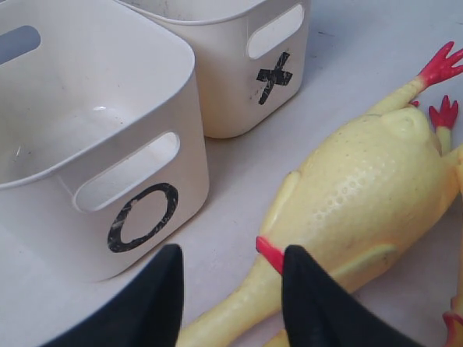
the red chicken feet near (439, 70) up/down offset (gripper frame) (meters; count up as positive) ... 0.039
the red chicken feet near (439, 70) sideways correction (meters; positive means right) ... 0.159
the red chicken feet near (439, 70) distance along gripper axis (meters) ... 0.205
